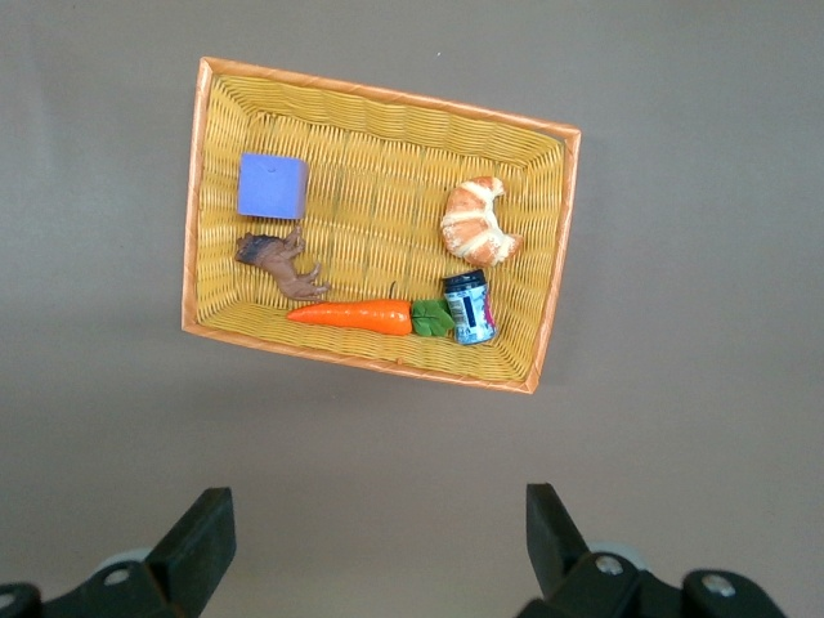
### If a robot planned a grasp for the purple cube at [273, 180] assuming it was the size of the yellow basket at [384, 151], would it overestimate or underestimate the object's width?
overestimate

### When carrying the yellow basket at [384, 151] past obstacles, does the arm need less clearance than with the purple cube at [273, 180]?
no

